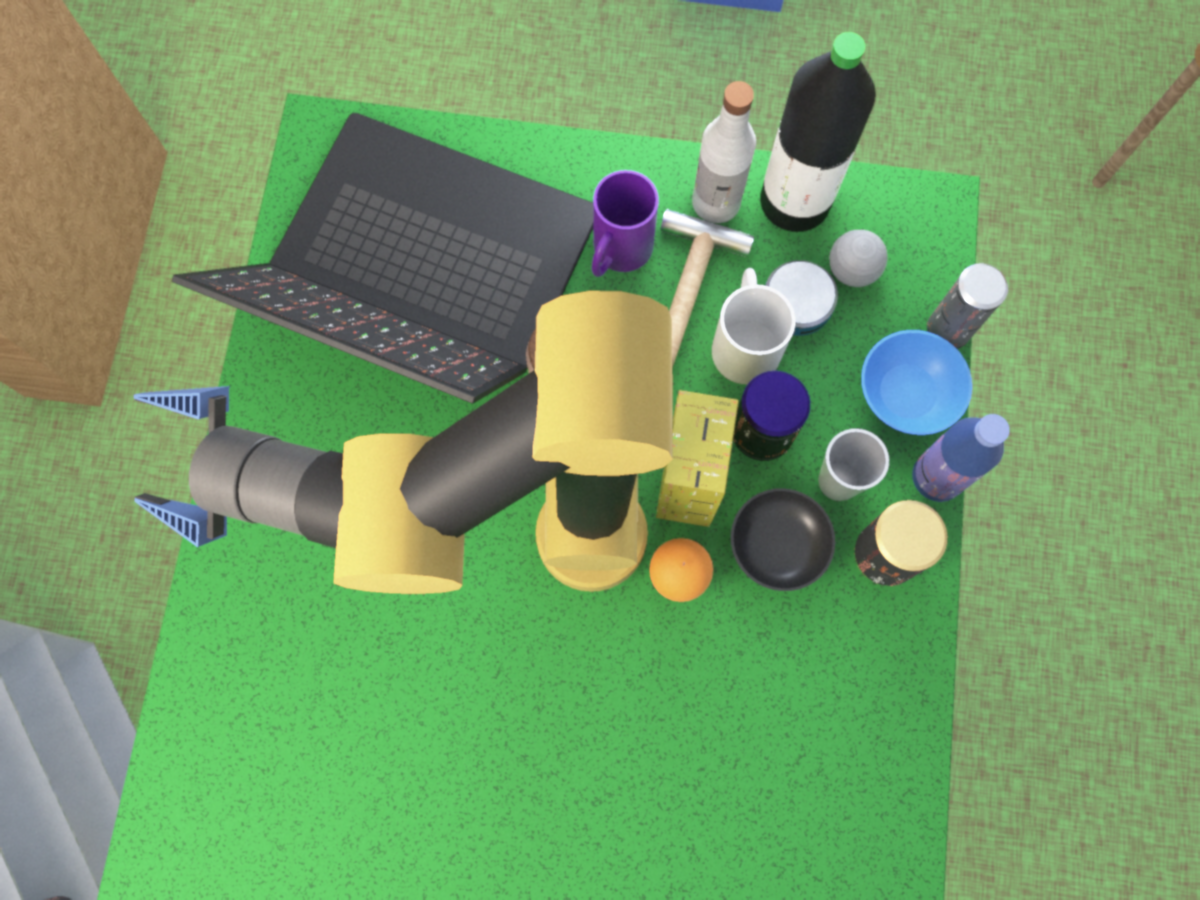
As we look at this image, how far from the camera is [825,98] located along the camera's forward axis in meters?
1.150

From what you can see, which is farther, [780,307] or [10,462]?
[10,462]

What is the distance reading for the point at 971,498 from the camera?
2.226 m

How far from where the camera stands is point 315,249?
4.509ft

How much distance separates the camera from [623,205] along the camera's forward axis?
1.364 metres

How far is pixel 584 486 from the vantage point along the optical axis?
0.916m

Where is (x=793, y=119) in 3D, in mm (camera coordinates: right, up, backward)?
(202, 346, -1197)

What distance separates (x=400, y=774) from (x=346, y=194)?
0.686 metres

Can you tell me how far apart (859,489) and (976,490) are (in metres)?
1.118

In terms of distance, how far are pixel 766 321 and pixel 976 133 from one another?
1360mm

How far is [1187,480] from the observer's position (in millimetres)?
2237

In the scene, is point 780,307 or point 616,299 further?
point 780,307

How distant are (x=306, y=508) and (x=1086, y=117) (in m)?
2.178

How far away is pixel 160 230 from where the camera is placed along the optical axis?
237.4 centimetres

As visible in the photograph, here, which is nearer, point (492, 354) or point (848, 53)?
point (848, 53)

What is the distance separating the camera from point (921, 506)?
1191 mm

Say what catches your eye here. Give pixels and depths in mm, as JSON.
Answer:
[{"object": "can", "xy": [806, 293], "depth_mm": 1336}, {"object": "bottle", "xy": [818, 136], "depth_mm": 1189}]

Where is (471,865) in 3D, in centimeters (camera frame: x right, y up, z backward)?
(-13.5, -43.5, -119.9)
